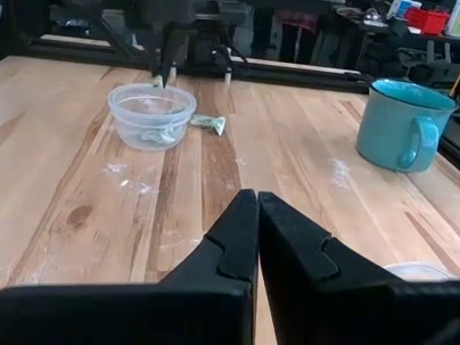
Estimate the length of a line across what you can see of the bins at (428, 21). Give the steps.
Actual size ≈ 24.2 cm
Endpoints: (407, 19), (445, 24)
Apparent size = √((445 − 407)² + (24 − 19)²) = 38 px
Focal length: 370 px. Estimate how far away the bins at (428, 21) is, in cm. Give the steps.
Depth = focal length × actual size / apparent size = 370 × 24.2 / 38 = 235.6 cm
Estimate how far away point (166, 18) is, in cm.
34.7
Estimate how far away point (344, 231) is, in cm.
36.2
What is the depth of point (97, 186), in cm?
37.2
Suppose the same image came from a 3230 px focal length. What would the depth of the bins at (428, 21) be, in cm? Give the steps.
Depth = focal length × actual size / apparent size = 3230 × 24.2 / 38 = 2057.0 cm
